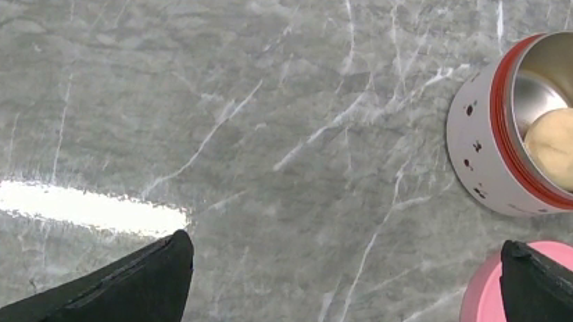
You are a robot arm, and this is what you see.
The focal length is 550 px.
Sideways distance, fingertips to the pink-trimmed tin located at (563,70) in millimetres? Reply in plain English.
=> Measured left/right from the fingertips, the pink-trimmed tin located at (563,70) sits 141 mm right.
In gripper-forward terms, how far away is the pink-trimmed tin located at (563,70) from the tips in millimetres? Reply in plain English.
=> Counting only the direction the gripper points, the pink-trimmed tin located at (563,70) is ahead of the jaw tips by 222 mm.
